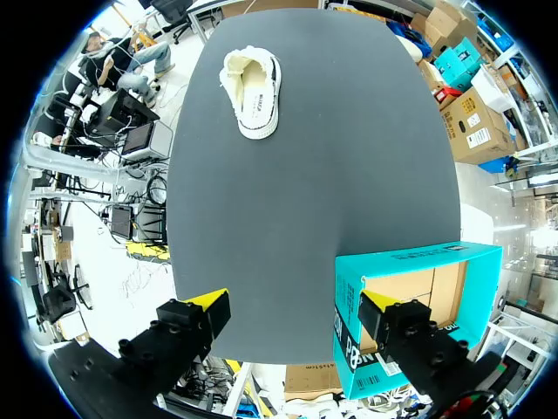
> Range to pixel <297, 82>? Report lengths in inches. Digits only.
12.9
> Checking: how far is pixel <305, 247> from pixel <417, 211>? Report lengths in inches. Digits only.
9.8
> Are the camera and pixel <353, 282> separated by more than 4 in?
yes
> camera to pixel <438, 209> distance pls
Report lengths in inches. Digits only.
12.6
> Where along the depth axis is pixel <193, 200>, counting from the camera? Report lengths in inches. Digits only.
13.0
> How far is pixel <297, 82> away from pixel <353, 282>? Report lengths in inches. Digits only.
16.3
